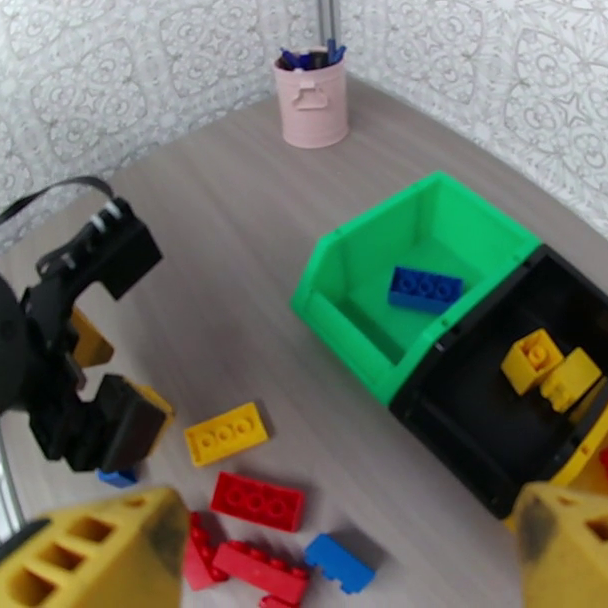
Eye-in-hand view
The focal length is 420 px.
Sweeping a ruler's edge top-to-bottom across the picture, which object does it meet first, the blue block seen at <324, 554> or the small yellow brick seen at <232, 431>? the small yellow brick
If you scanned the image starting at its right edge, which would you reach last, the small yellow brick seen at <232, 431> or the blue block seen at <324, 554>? the small yellow brick
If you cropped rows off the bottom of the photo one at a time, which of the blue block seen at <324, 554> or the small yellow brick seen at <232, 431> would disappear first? the blue block
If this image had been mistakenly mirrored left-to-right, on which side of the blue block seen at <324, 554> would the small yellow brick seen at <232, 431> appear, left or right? right
